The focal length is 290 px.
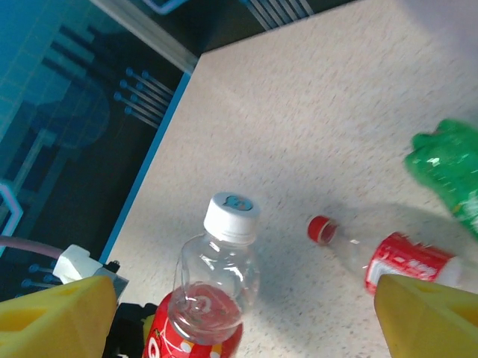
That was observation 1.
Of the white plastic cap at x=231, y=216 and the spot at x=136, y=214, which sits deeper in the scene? spot at x=136, y=214
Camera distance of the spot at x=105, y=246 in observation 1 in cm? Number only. 78
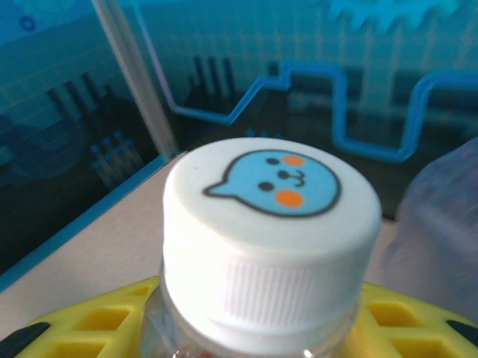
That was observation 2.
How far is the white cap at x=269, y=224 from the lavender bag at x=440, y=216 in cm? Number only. 21
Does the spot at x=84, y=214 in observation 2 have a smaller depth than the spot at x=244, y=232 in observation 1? no
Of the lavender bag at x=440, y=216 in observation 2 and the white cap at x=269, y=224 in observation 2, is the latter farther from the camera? no
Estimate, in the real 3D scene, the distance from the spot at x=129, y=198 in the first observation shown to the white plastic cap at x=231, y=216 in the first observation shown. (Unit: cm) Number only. 69
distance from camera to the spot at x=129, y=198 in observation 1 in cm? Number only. 79
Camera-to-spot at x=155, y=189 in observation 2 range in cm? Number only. 78
